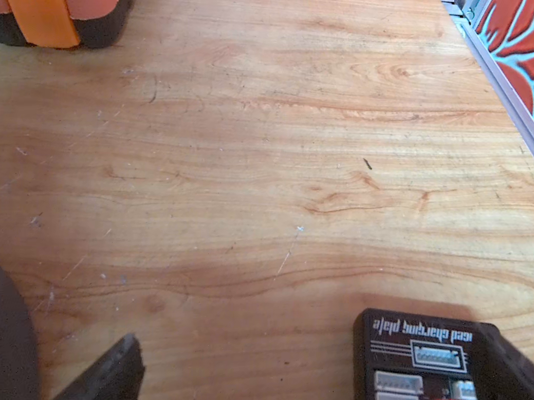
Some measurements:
how much sideways and how much vertical for the gripper to target the charging board at (x=420, y=385) -> Right 4.8 centimetres, down 6.0 centimetres.
How far in front of the end effector tip, along its axis, is the charging board at (x=420, y=385)? -> About 2.7 centimetres.
